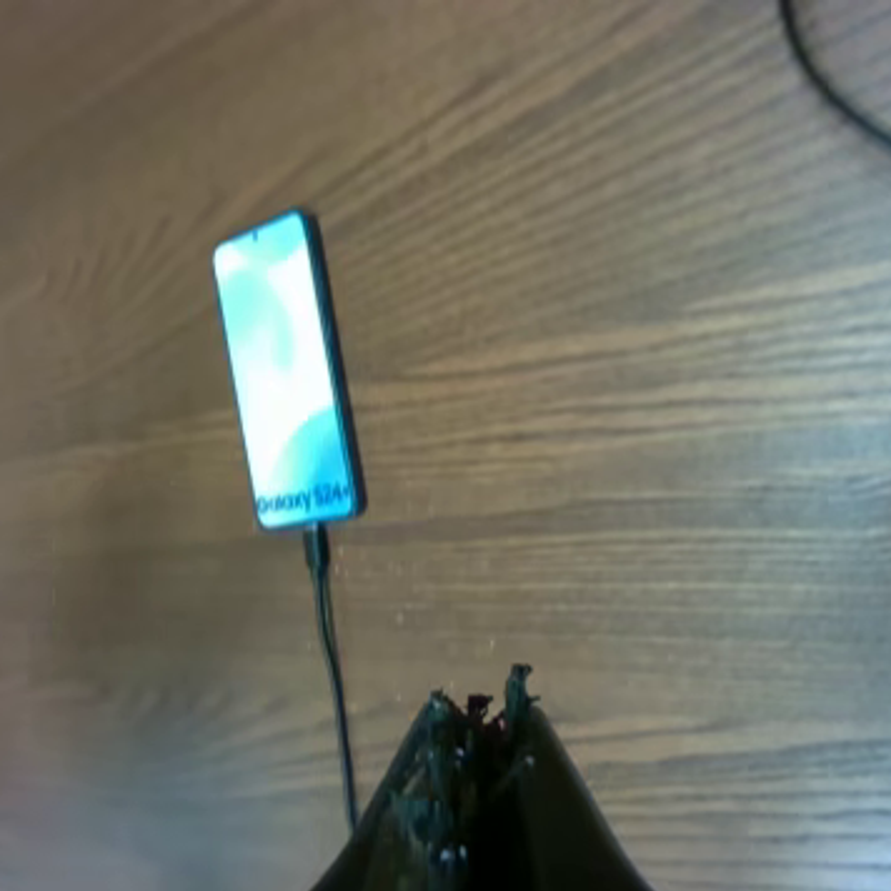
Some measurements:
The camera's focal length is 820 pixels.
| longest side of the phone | 156 mm. |
